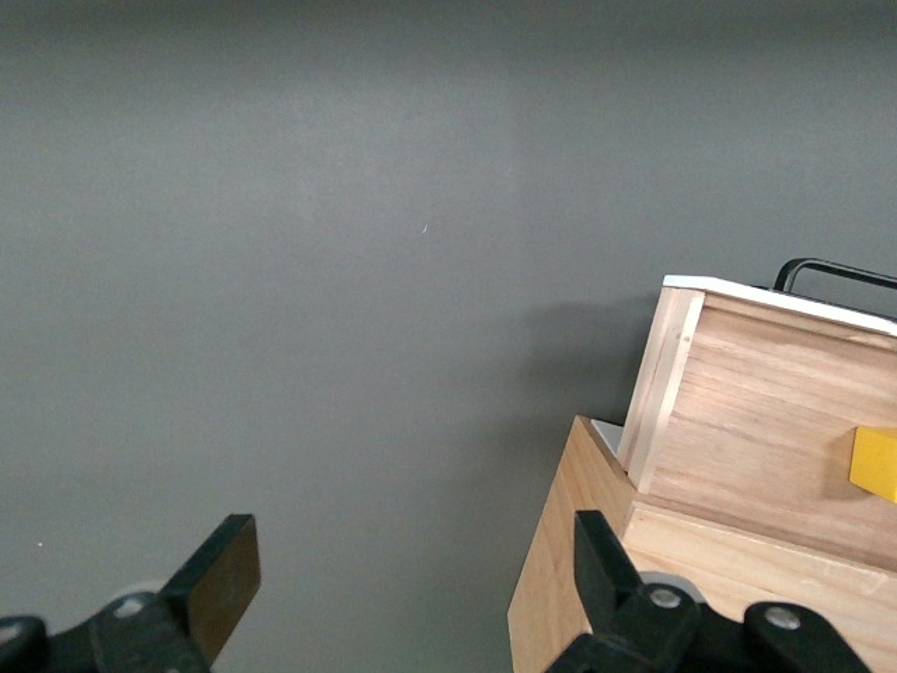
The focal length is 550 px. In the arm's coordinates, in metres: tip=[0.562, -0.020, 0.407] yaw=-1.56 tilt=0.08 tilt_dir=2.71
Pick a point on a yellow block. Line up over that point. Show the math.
Yellow block: at (873, 463)
Going straight down, the gripper lands at: (457, 337)
Error right in the image ≈ 0.339 m
Error up in the image ≈ -0.086 m
Image right, in the arm's axes = (cos(yaw), sin(yaw)) = (cos(-1.56), sin(-1.56)) = (0.011, -1.000)
Image up, in the arm's axes = (-sin(yaw), cos(yaw)) = (1.000, 0.011)
Move = error right × image right + error up × image up = 0.339 × (0.011, -1.000) + (-0.086) × (1.000, 0.011) = (-0.082, -0.340) m
Goal = tip + move = (0.562, -0.020) + (-0.082, -0.340) = (0.480, -0.360) m
Length of the move = √((-0.082)² + (-0.340)²) = 0.350 m
Lined up already (within 0.02 m)? 0.350 ≥ 0.02, so no
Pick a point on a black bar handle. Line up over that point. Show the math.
Black bar handle: at (786, 276)
Going straight down, the gripper lands at: (457, 337)
Error right in the image ≈ 0.256 m
Error up in the image ≈ 0.066 m
Image right, in the arm's axes = (cos(yaw), sin(yaw)) = (cos(-1.56), sin(-1.56)) = (0.011, -1.000)
Image up, in the arm's axes = (-sin(yaw), cos(yaw)) = (1.000, 0.011)
Move = error right × image right + error up × image up = 0.256 × (0.011, -1.000) + 0.066 × (1.000, 0.011) = (0.069, -0.255) m
Goal = tip + move = (0.562, -0.020) + (0.069, -0.255) = (0.631, -0.275) m
Length of the move = √(0.069² + (-0.255)²) = 0.264 m
Lined up already (within 0.02 m)? 0.264 ≥ 0.02, so no
